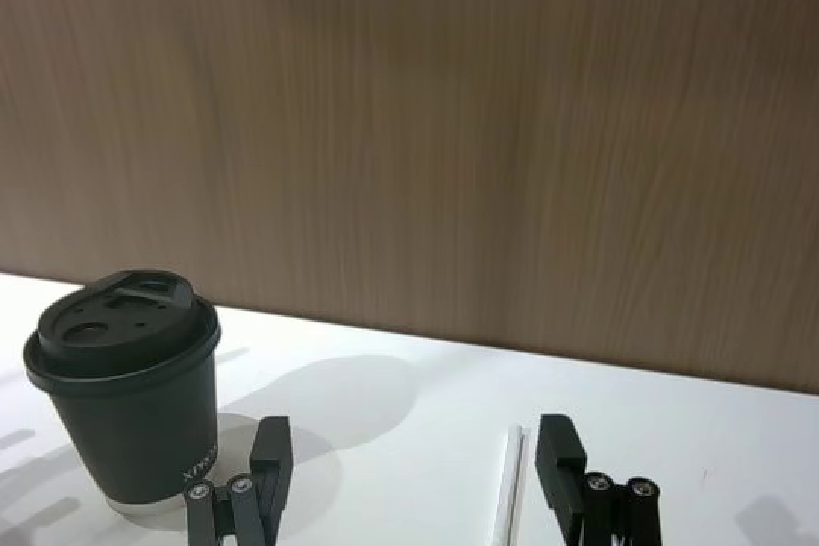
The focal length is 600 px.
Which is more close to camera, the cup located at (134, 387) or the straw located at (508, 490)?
the cup

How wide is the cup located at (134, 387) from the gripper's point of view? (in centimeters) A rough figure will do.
8 centimeters

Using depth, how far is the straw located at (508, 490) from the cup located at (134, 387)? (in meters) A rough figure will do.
0.20 meters

